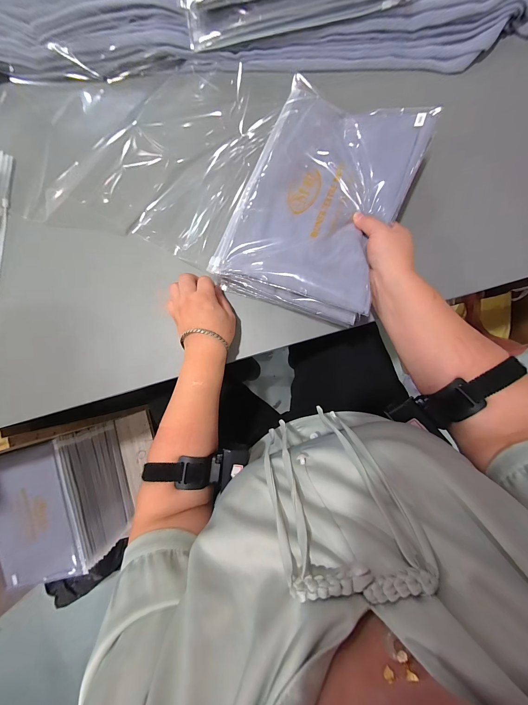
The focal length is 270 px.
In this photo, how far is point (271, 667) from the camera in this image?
14.8cm

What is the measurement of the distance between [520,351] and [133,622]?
999 mm

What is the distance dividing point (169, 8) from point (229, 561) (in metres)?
0.69

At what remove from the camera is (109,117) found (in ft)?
1.36

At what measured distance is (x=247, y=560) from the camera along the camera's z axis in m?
0.20

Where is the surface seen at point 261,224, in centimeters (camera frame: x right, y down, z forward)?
(-0.3, -16.9, 35.2)

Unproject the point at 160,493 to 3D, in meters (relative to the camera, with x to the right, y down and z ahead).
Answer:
(-0.116, 0.158, 0.298)

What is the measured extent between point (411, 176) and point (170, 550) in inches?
18.98

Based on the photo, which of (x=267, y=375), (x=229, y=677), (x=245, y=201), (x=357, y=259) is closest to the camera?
(x=229, y=677)

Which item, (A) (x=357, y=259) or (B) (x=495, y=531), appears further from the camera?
(A) (x=357, y=259)

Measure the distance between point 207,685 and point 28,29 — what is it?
2.486 feet

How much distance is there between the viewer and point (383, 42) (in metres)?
0.40

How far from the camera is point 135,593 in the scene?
0.22 m

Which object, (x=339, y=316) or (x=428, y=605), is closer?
(x=428, y=605)

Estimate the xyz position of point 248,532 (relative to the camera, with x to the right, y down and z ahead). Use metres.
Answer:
(-0.012, 0.143, 0.212)

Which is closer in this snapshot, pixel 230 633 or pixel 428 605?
pixel 428 605

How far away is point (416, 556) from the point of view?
0.17m

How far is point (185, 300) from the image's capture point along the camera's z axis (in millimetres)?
340

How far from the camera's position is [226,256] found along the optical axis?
13.92 inches

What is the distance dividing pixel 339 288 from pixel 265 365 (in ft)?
2.53

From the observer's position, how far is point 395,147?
33.9 cm

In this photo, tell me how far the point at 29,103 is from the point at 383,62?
21.67 inches

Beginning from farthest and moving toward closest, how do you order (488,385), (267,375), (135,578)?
1. (267,375)
2. (488,385)
3. (135,578)
